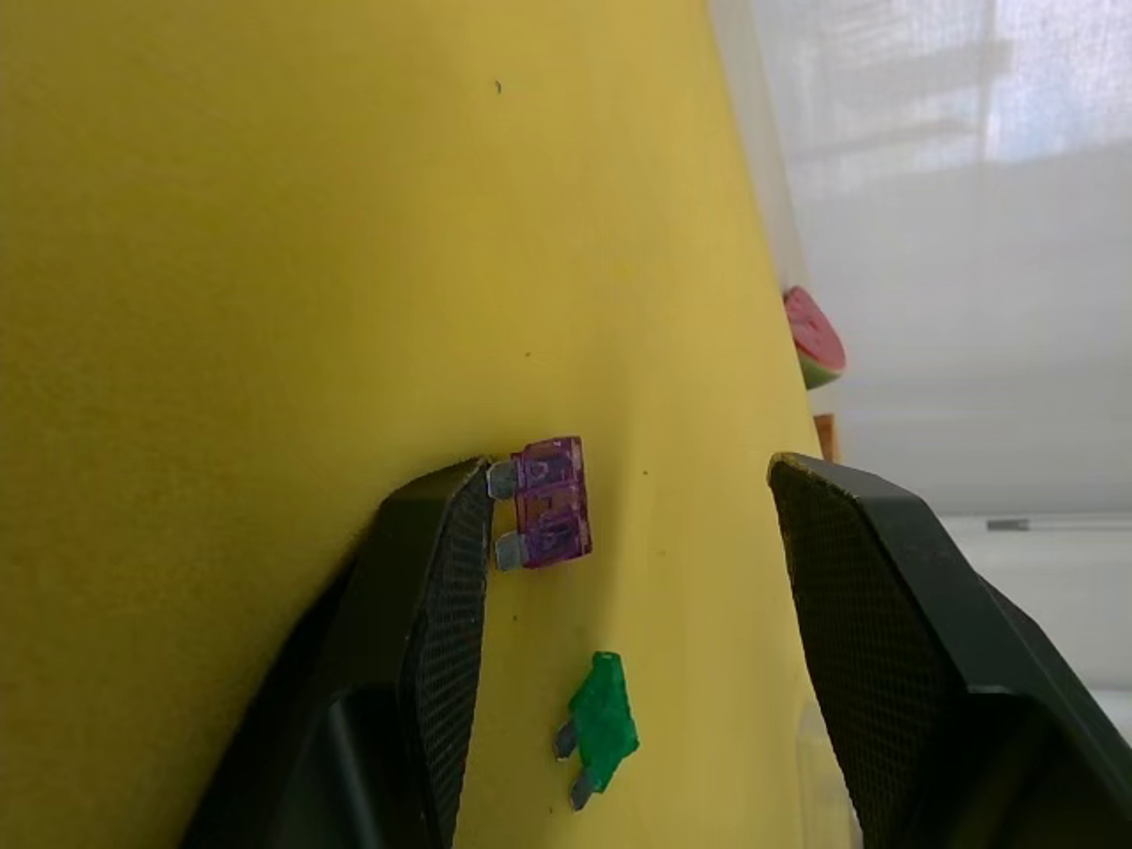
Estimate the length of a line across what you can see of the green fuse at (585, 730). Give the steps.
Physical size ≈ 1.3 cm
Edge pixels: (556, 737), (634, 720)
Apparent size = sqrt((634 - 556)^2 + (737 - 720)^2) = 80 px
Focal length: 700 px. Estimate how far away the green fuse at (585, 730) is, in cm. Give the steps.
Depth = focal length * physical size / apparent size = 700 * 1.3 / 80 = 11.4 cm
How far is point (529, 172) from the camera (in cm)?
12.7
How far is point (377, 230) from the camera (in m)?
0.088
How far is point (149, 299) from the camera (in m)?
0.064
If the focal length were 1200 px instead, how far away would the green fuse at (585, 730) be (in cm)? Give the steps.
Depth = focal length * physical size / apparent size = 1200 * 1.3 / 80 = 19.5 cm
